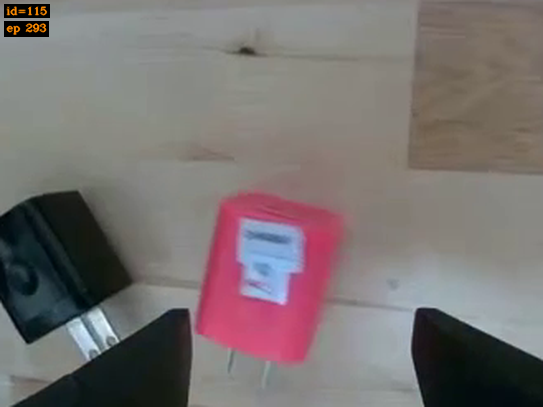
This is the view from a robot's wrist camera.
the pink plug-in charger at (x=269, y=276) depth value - 0.138 m
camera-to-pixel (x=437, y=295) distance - 0.161 m
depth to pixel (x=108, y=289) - 0.167 m
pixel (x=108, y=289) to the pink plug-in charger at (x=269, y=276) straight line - 0.060 m
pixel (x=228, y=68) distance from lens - 0.168 m
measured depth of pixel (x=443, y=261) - 0.159 m
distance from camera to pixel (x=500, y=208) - 0.154 m
